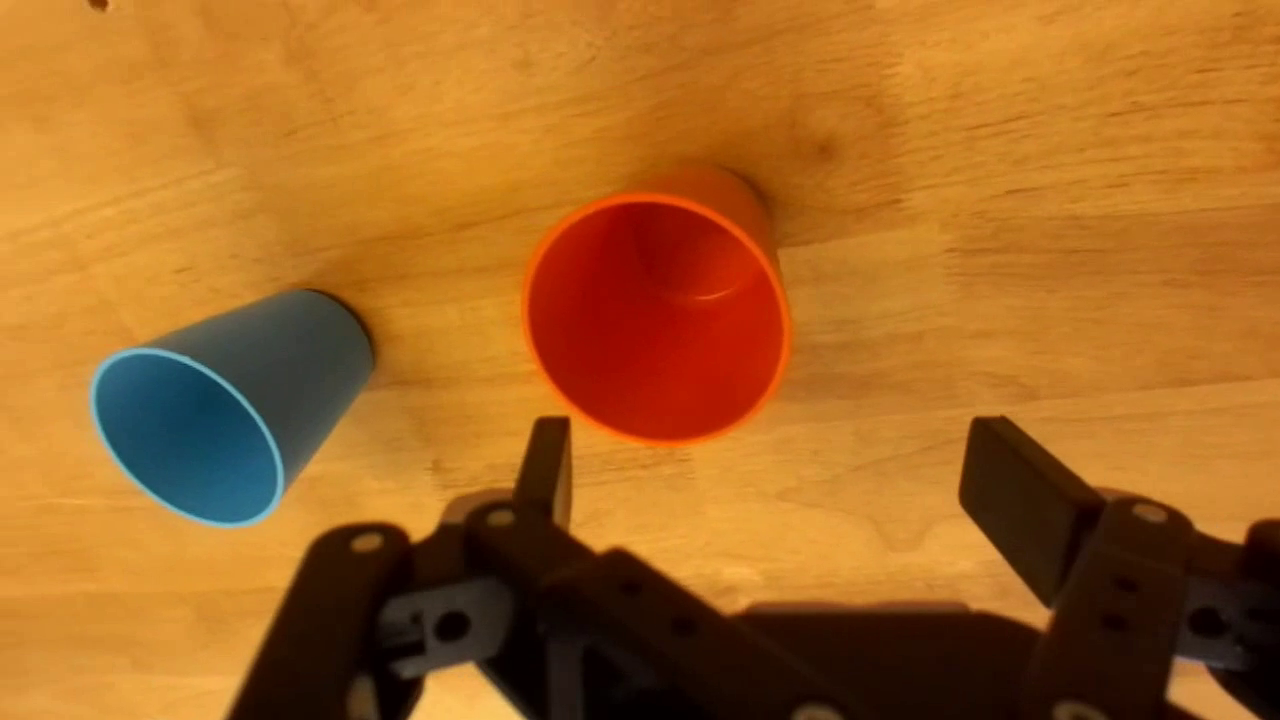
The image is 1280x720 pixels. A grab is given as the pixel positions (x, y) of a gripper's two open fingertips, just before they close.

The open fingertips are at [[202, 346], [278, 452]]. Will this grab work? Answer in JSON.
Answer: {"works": false, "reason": "too_narrow"}

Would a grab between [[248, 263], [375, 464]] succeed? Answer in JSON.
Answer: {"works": false, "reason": "slips"}

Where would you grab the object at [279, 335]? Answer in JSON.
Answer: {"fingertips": [[155, 313], [319, 483]]}

